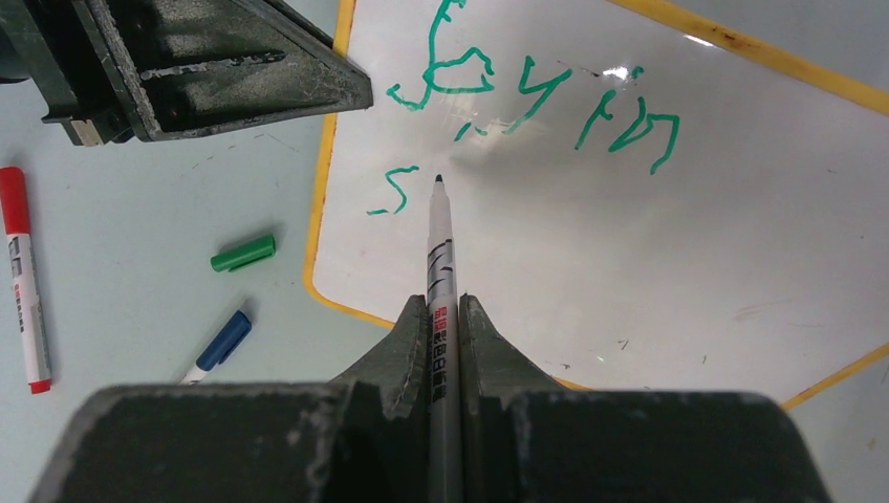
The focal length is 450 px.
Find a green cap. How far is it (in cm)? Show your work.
Position in the image: (257, 250)
Opposite edges: (213, 268), (274, 243)
Apparent size = sqrt((274 - 213)**2 + (268 - 243)**2) = 66 px
Real size ~ 4.1 cm
Depth = focal length * real size / apparent size = 450 * 4.1 / 66 = 28.0 cm
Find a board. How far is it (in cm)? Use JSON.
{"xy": [668, 180], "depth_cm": 18.6}
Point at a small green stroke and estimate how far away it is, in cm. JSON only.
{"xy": [399, 170], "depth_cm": 20.8}
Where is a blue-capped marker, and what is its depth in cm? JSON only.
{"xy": [236, 329], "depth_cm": 28.8}
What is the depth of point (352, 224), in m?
0.234
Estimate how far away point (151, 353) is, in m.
0.290
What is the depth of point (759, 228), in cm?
19.3
